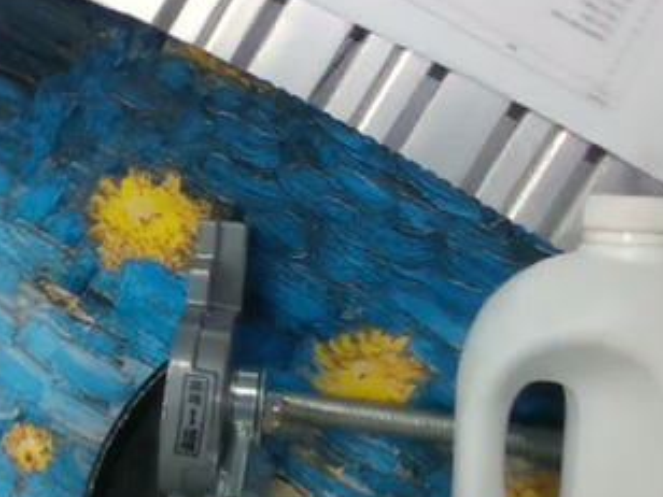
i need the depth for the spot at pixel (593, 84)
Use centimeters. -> Maybe 44.7 centimeters.
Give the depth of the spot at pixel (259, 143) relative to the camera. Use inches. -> It's 17.3 inches away.
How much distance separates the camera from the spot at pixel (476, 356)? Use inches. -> The spot at pixel (476, 356) sits about 14.6 inches away.
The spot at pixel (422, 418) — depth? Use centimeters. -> Estimated at 42.5 centimeters.
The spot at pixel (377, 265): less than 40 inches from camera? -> yes
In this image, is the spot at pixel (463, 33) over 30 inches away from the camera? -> no
